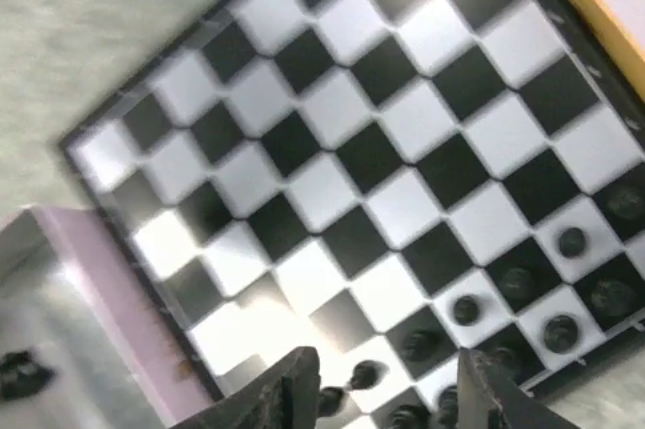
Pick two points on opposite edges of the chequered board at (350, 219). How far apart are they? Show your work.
Real size ≈ 26.9 cm
Endpoints: (178, 326), (607, 62)
Size in pixels = √((607 - 178)² + (326 - 62)²) = 504 px
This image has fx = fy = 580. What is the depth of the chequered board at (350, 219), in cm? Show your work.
Depth = focal length · real size / size in pixels = 580 · 26.9 / 504 = 31.0 cm
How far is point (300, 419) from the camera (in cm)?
12.2
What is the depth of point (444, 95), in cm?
29.3
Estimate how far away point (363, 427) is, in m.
0.314
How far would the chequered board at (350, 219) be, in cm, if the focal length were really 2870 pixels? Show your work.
Depth = focal length · real size / size in pixels = 2870 · 26.9 / 504 = 153.2 cm
